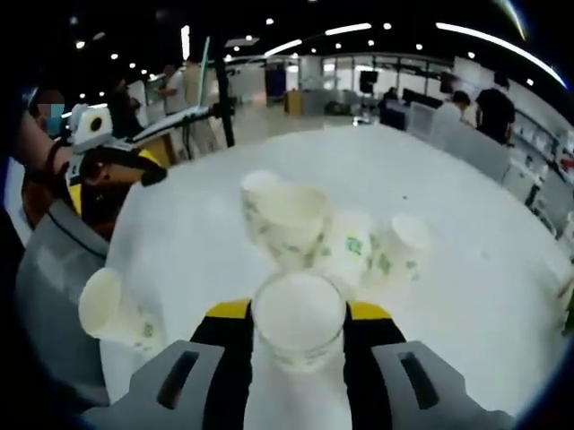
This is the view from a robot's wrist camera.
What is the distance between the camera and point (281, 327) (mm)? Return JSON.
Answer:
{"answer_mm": 89}
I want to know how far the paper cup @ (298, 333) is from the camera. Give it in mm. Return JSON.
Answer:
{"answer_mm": 87}
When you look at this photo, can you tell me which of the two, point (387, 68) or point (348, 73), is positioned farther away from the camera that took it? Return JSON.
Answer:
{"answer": "point (348, 73)"}
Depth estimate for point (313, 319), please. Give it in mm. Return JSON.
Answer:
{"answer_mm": 93}
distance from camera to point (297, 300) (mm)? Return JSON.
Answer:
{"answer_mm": 99}
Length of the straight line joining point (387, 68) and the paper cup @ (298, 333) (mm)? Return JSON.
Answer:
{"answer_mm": 5526}
